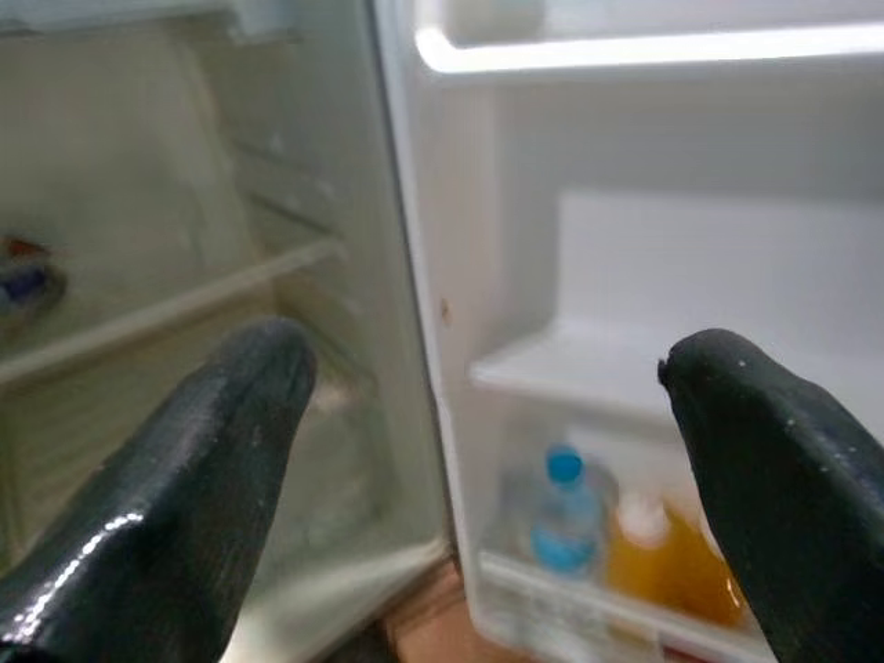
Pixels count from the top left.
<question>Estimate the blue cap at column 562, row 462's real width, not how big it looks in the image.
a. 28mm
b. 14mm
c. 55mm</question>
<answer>a</answer>
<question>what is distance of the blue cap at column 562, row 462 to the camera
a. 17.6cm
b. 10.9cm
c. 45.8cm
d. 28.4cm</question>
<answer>c</answer>
